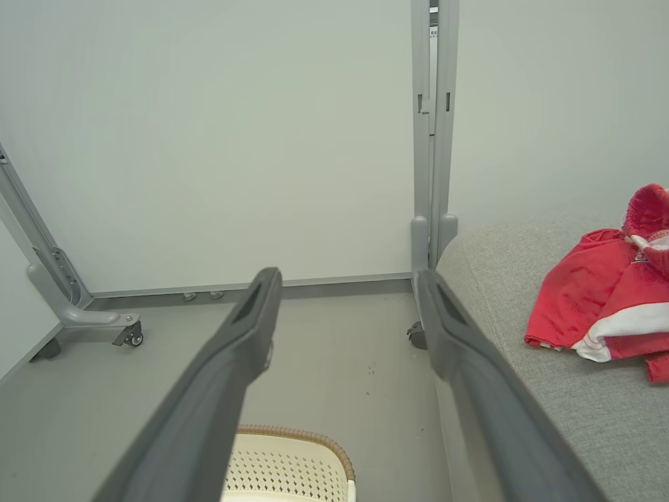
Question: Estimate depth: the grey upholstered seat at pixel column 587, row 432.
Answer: about 24.1 centimeters

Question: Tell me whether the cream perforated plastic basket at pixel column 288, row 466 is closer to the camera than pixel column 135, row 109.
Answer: yes

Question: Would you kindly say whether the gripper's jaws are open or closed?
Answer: They are open.

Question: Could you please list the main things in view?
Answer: Red and white garment, grey upholstered seat, basket, white panels, metal posts, caster wheels, gripper fingers

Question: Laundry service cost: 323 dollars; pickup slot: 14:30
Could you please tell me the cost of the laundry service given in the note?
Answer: 323 dollars

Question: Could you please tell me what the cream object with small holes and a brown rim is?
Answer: It is a basket.

